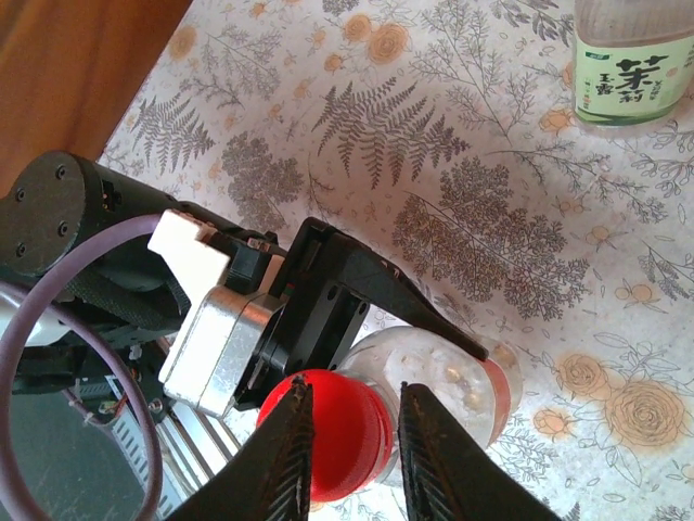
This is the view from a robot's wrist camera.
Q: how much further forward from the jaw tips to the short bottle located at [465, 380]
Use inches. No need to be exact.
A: Still 2 inches.
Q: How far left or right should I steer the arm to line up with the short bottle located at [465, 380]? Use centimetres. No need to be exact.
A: About 4 centimetres to the right, I think.
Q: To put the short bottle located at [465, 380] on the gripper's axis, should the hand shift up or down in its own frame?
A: The gripper should go down.
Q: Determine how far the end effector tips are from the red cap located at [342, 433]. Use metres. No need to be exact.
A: The gap is 0.01 metres.
